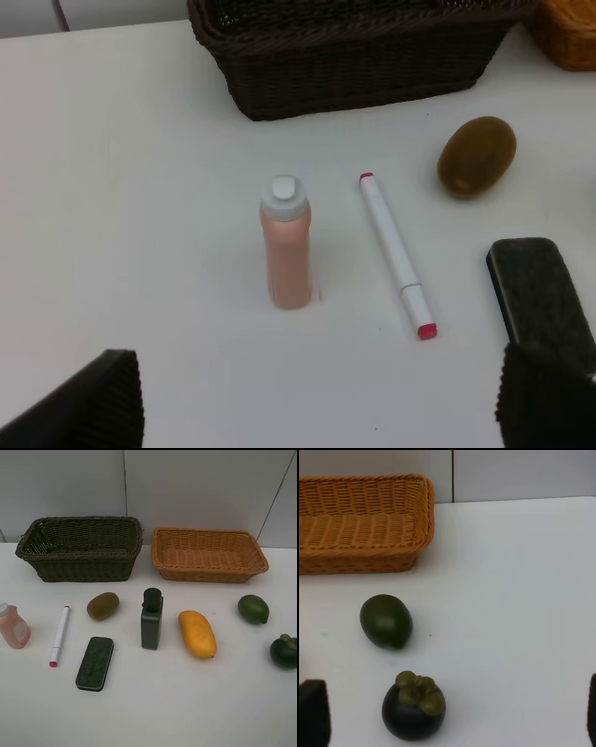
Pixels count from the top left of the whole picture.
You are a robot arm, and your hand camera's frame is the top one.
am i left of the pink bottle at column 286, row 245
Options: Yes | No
No

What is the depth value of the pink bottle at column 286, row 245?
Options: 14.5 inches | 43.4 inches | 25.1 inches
14.5 inches

